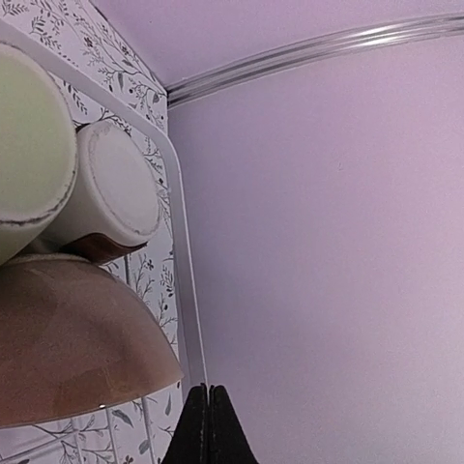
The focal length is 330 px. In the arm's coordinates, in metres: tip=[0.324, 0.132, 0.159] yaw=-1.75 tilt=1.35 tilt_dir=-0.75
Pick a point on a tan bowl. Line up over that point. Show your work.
Tan bowl: pixel (47, 348)
Where the gripper would land: (131, 397)
Offset right in the image ≈ -0.025 m
Offset up in the image ≈ 0.014 m
Image right, in the arm's axes = (cos(yaw), sin(yaw)) = (cos(-1.75), sin(-1.75)) = (-0.178, -0.984)
Image up, in the arm's axes = (-sin(yaw), cos(yaw)) = (0.984, -0.178)
Move = offset right × image right + offset up × image up = -0.025 × (-0.178, -0.984) + 0.014 × (0.984, -0.178) = (0.018, 0.022) m
New position = tip + move = (0.324, 0.132) + (0.018, 0.022) = (0.342, 0.154) m
Length of the move = √(0.018² + 0.022²) = 0.028 m
Lined up already (within 0.02 m)? 0.028 ≥ 0.02, so no
